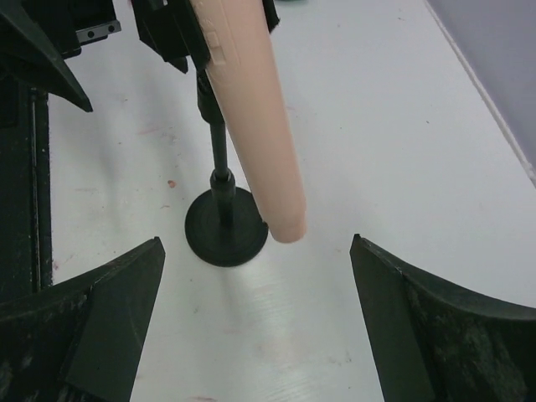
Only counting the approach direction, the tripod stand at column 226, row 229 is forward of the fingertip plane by 166 millimetres.
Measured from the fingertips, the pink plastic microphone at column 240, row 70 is 78 millimetres away.
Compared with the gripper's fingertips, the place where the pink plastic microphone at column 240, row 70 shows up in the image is higher.
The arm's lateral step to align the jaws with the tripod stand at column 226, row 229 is 49 millimetres left.
